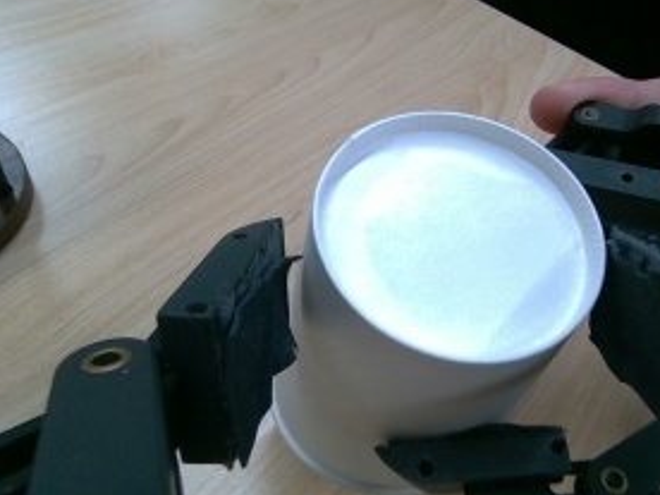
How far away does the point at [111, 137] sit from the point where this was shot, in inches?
11.3 inches
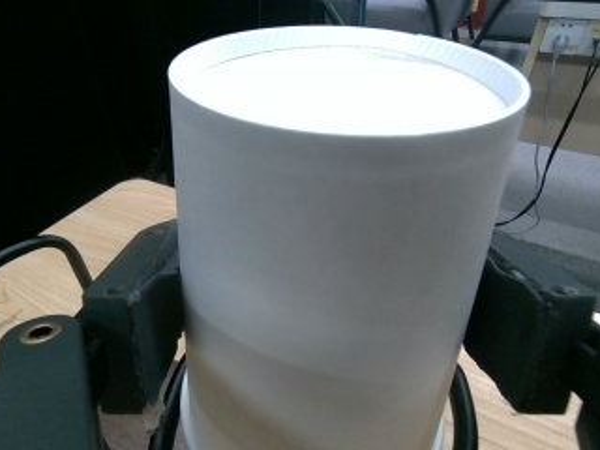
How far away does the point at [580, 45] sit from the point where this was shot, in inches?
42.1 inches
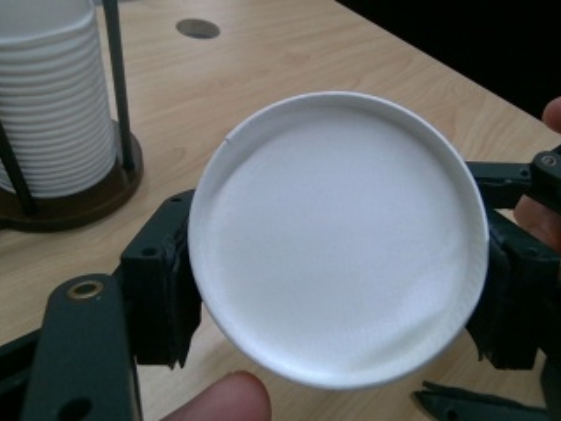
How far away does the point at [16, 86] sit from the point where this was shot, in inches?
6.8 inches
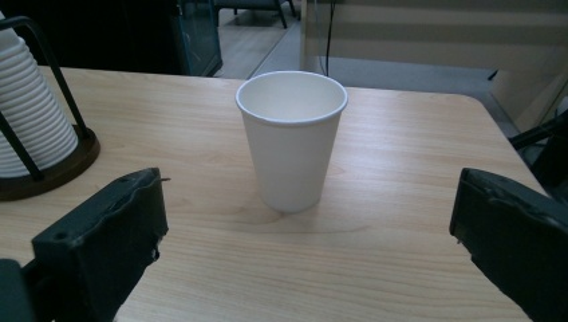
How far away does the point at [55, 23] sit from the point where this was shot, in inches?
47.2 inches
